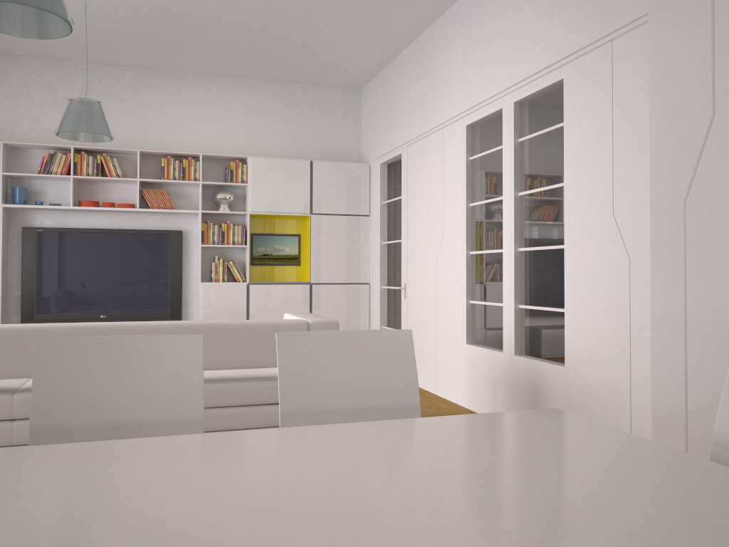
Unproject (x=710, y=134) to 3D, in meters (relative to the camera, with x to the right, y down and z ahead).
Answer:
(1.51, -0.55, 2.75)

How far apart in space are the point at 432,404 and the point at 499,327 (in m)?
1.01

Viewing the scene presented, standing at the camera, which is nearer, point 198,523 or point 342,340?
point 198,523

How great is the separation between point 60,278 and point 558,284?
5.34 m

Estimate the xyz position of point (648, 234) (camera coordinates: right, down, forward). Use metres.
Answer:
(1.49, -0.13, 3.32)

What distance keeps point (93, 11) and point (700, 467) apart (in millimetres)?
6074

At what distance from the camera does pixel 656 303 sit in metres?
3.04

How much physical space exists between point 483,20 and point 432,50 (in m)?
1.00

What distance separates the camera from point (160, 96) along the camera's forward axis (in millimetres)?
7391

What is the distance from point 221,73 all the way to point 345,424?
21.8 feet

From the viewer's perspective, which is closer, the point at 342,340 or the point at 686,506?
the point at 686,506

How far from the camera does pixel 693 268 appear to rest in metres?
2.83

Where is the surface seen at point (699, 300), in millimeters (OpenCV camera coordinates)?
(1485, 177, 2798)

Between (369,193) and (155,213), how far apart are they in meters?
2.52

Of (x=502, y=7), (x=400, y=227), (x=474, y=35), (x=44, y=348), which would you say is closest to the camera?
(x=44, y=348)

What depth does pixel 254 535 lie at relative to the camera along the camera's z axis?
37.6 inches

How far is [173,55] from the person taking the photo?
6.89m

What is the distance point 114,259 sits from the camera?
705 cm

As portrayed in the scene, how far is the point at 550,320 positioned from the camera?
422 centimetres

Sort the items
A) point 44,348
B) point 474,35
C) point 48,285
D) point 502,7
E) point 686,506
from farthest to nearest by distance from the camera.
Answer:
point 48,285, point 474,35, point 502,7, point 44,348, point 686,506

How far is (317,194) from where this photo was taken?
755 cm

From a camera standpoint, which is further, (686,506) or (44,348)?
(44,348)

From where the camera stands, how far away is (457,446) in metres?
1.45
